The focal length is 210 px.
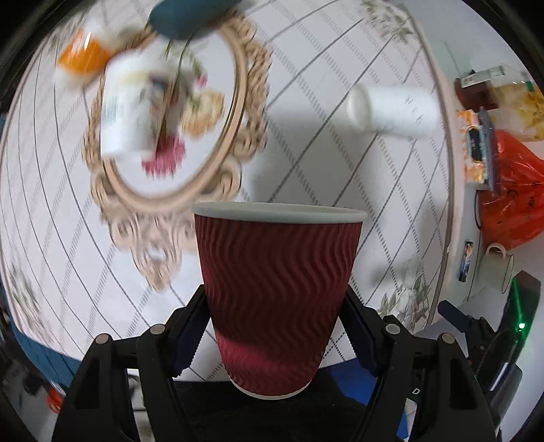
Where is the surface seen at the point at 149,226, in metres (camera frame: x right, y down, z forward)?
(-0.125, -0.005, 0.181)

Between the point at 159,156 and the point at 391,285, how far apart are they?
318 millimetres

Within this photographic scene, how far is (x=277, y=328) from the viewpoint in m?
0.08

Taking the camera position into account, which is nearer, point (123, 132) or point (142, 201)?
point (123, 132)

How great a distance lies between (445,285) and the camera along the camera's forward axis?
28.0 centimetres

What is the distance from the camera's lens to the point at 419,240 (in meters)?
0.25

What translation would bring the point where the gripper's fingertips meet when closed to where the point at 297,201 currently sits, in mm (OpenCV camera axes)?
(23, -64, 75)

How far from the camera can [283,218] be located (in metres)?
0.07

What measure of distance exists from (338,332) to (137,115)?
315mm

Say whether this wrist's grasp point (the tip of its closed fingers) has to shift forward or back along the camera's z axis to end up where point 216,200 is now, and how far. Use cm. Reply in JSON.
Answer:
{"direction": "forward", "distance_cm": 6.0}

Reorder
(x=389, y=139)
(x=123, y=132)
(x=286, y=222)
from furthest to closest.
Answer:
(x=389, y=139) → (x=123, y=132) → (x=286, y=222)

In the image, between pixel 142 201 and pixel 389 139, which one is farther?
pixel 389 139

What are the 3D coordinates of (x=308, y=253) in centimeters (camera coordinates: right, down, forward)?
(1.1, 0.7, 7.0)

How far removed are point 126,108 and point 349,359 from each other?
1.277 feet

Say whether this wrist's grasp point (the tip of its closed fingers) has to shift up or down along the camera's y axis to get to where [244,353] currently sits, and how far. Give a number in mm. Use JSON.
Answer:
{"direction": "down", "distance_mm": 23}

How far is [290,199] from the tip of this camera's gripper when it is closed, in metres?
0.10

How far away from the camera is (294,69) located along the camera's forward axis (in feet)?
0.60

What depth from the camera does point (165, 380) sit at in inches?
1.85

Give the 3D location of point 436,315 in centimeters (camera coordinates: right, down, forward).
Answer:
(31.1, 16.0, 28.7)

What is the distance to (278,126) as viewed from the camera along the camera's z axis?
19.1cm

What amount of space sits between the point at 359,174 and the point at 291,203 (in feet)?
0.28

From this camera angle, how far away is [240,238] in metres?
0.07

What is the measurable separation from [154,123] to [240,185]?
100mm

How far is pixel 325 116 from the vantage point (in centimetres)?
19.8

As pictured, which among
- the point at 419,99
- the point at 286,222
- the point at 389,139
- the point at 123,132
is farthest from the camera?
the point at 389,139

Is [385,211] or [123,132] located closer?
[123,132]

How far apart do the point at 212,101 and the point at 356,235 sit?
0.19 meters
